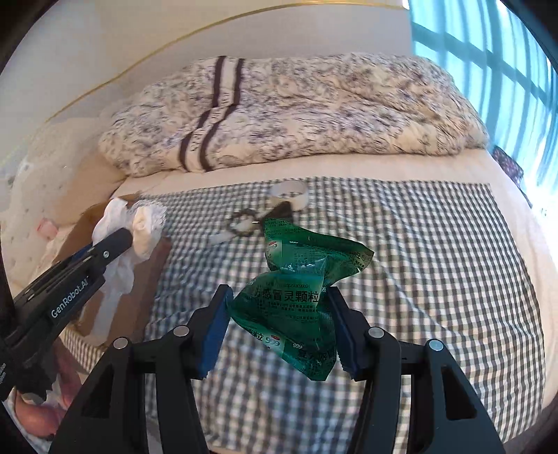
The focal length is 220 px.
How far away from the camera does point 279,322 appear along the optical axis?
0.100m

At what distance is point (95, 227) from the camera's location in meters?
0.133

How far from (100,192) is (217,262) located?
780 millimetres

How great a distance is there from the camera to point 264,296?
0.336 ft

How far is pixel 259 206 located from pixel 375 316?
32.1 cm

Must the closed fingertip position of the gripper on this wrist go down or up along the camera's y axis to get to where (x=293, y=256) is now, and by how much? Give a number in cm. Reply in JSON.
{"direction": "up", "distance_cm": 2.5}

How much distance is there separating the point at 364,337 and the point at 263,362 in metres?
0.226

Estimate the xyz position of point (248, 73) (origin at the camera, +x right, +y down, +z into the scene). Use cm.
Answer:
(-13.8, -72.5, 76.6)

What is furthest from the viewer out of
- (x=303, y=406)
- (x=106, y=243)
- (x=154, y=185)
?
(x=154, y=185)

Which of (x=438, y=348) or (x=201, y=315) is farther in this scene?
(x=201, y=315)

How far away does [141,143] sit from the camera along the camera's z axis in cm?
72.0

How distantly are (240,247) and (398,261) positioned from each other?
0.913 feet

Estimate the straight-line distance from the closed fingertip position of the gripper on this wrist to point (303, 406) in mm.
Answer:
185

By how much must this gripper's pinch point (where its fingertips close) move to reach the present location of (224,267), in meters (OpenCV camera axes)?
(-0.097, 0.021, 0.243)

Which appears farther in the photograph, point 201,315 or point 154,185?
point 154,185

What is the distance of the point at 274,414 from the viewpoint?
7.68 inches

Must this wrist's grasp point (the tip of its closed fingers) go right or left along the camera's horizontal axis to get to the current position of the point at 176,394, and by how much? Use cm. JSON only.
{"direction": "left", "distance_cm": 3.0}

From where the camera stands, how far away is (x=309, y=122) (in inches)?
21.12

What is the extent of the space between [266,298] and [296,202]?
0.332 meters

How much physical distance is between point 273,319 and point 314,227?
0.309 m

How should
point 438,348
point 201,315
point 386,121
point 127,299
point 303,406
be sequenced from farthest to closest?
point 386,121, point 127,299, point 303,406, point 201,315, point 438,348

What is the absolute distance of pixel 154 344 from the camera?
6.5 centimetres

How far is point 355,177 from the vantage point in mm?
473

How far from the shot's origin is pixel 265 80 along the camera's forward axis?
2.567 ft

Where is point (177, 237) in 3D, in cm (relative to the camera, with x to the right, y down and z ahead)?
(-23.4, 0.5, 45.9)

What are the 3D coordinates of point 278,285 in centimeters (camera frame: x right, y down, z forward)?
(0.0, 2.4, 10.1)
